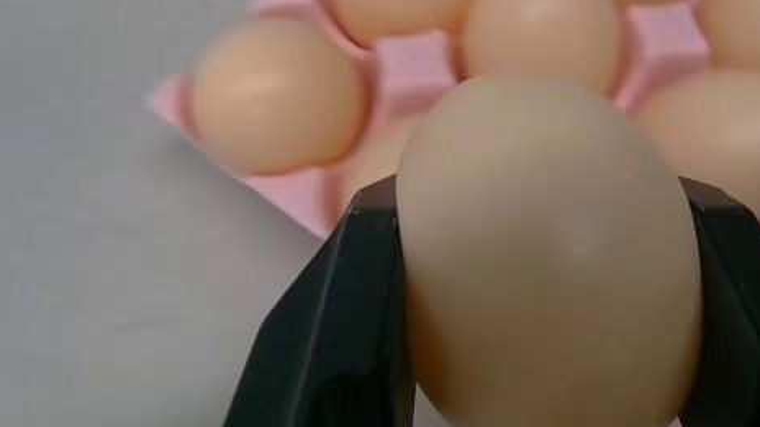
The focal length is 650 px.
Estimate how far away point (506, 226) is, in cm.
7.0
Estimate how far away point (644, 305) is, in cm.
7.0
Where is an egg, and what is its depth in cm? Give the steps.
Location: (546, 226)
Edge pixels: (408, 283), (698, 261)
Size in the image = √((698 - 408)² + (283 - 261)²) = 291 px
Physical size ≈ 3.3 cm
Distance from the camera = focal length · physical size / size in the image = 650 · 3.3 / 291 = 7.4 cm
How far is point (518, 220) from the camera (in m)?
0.07
